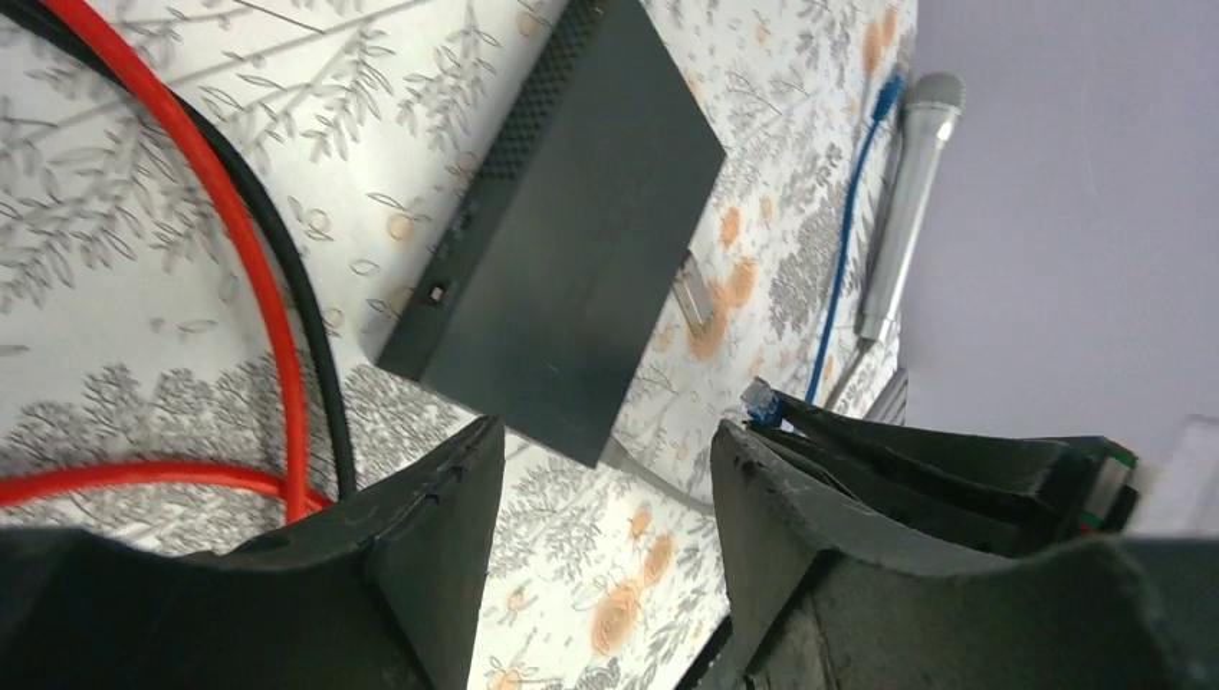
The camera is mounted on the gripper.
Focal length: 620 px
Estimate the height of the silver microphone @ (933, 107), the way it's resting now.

42 millimetres.

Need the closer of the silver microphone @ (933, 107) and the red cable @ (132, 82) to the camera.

The red cable.

